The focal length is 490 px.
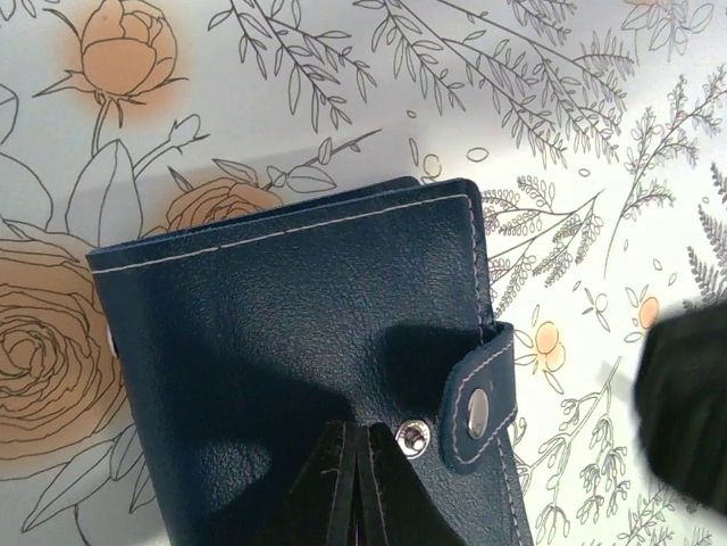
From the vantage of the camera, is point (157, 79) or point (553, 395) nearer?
point (157, 79)

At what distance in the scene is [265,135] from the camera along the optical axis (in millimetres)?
103

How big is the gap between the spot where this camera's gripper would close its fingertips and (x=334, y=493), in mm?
30

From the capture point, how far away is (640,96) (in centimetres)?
17.4

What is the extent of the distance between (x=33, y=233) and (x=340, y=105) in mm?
67

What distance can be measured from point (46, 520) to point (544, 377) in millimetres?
133

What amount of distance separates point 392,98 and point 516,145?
44 millimetres

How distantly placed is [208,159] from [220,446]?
55 millimetres

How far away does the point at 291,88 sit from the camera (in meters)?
0.106

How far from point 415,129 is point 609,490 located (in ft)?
0.481

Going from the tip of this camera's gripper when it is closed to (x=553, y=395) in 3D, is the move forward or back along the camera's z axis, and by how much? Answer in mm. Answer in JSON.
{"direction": "forward", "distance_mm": 63}

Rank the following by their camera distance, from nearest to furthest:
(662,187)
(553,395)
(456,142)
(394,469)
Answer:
(394,469), (456,142), (553,395), (662,187)

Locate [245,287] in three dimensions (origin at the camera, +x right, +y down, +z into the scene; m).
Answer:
(-0.021, 0.002, 0.085)

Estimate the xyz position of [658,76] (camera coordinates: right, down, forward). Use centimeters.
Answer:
(10.7, -7.1, 18.0)

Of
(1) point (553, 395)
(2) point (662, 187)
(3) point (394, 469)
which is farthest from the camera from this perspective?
(2) point (662, 187)

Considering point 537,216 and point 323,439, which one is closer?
point 323,439

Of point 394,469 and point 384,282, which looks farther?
point 384,282

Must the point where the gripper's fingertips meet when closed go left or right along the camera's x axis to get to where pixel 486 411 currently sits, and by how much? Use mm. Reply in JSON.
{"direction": "right", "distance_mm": 26}

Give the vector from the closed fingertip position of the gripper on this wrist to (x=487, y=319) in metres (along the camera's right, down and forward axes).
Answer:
(0.028, -0.024, 0.013)

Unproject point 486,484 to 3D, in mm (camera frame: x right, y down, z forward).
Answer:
(28, 48, 112)

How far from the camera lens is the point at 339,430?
8.7 cm

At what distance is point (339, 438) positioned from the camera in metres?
0.084

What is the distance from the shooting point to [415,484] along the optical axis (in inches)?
2.65

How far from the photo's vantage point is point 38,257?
8.3 centimetres

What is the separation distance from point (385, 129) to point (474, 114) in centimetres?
3.0

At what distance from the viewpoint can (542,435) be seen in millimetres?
156

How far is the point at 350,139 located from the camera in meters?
0.114
